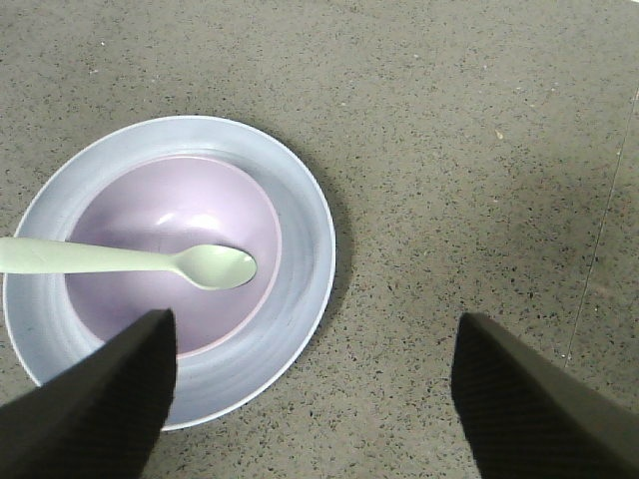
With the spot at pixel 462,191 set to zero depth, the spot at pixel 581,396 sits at -11.5 in.
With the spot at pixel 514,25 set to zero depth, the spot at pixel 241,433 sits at -5.8 in.
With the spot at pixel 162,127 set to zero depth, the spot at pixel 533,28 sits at 2.4 in.
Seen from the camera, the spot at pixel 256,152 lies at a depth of 14.8 in.
